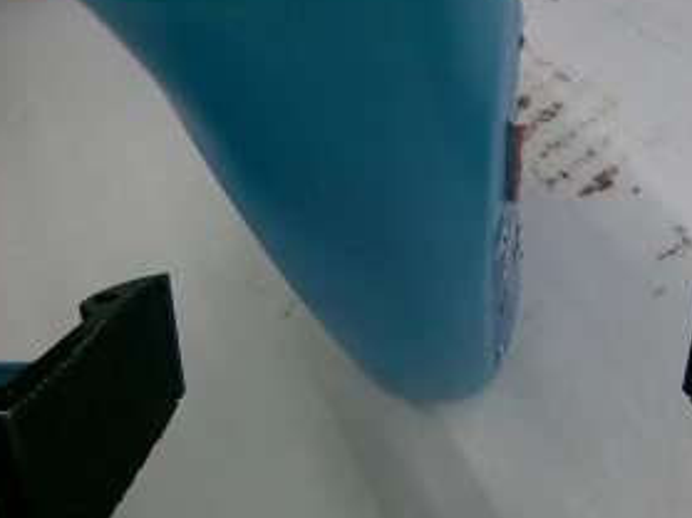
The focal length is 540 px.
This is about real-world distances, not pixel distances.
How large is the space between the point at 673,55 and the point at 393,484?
18.9cm

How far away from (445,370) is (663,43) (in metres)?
0.161

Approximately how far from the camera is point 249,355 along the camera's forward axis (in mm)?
191

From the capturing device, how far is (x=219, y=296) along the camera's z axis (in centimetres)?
20.4

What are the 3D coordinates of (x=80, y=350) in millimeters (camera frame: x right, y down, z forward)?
(-34, 12, 71)

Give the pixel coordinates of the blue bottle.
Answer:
(346, 149)

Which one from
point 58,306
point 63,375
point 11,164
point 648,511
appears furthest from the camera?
point 11,164

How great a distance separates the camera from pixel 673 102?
0.632 ft

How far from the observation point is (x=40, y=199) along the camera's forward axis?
0.246 metres

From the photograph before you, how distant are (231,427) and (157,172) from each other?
117mm

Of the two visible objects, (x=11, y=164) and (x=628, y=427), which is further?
(x=11, y=164)

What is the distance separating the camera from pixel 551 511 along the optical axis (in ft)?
0.487

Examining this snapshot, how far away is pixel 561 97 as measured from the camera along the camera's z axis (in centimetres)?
20.4

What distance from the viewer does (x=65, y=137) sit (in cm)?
26.0

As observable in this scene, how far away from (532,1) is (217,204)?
160 mm

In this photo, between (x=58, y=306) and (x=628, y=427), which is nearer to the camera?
(x=628, y=427)

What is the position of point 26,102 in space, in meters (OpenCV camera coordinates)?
(-0.160, -0.078, 0.277)

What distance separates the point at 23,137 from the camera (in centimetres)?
26.7
